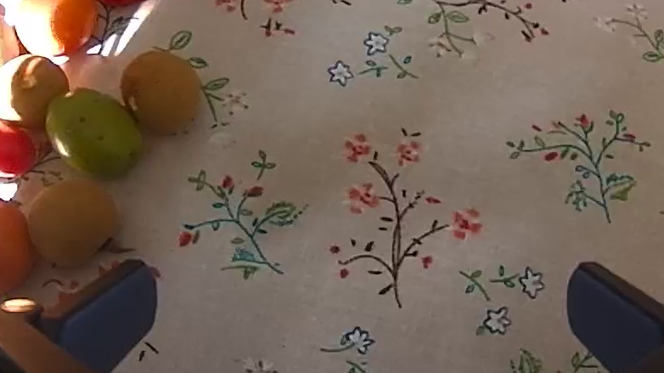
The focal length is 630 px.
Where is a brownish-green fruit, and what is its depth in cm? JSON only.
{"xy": [160, 89], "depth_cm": 20.6}
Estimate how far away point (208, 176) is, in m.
0.214
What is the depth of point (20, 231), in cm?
17.9
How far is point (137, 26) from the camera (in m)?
0.244
